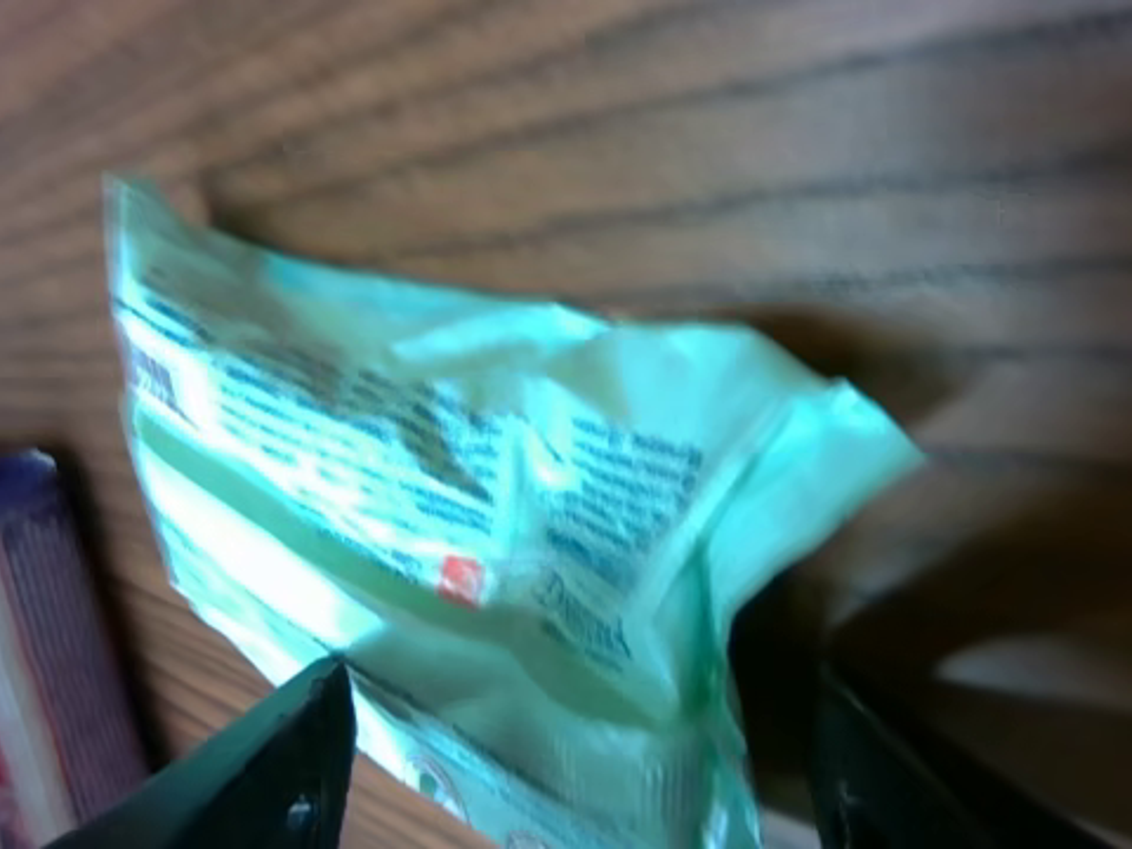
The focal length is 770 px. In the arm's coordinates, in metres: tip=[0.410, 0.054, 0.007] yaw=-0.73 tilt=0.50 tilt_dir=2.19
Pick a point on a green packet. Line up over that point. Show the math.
Green packet: at (486, 486)
Spot straight below the gripper: (576, 701)
Gap right in the picture ≈ -0.014 m
Gap up in the picture ≈ 0.025 m
Picture right, in the arm's axes = (cos(yaw), sin(yaw)) = (cos(-0.73), sin(-0.73)) = (0.745, -0.667)
Picture up, in the arm's axes = (-sin(yaw), cos(yaw)) = (0.667, 0.745)
Move = gap right * picture right + gap up * picture up = -0.014 * (0.745, -0.667) + 0.025 * (0.667, 0.745) = (0.006, 0.028) m
New position = tip + move = (0.410, 0.054) + (0.006, 0.028) = (0.416, 0.082) m
Length of the move = sqrt(0.006^2 + 0.028^2) = 0.029 m
Lined up to begin with (within 0.02 m)? 0.029 >= 0.02, so no
